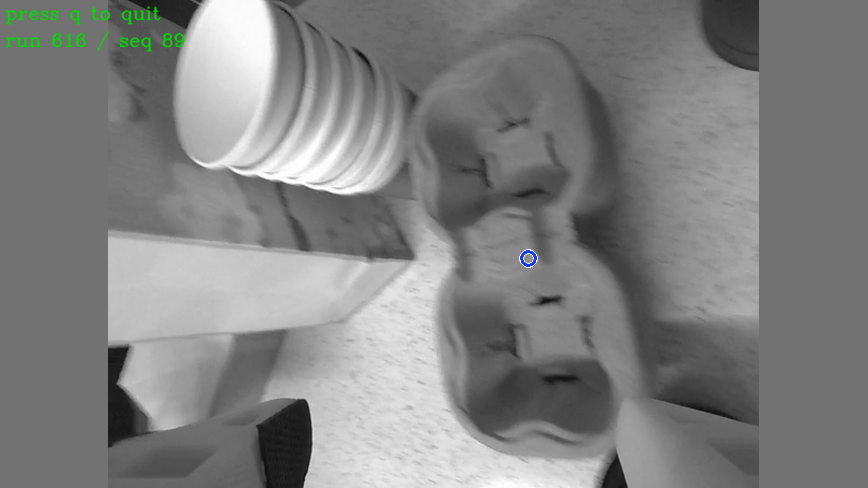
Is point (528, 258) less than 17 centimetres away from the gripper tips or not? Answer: yep
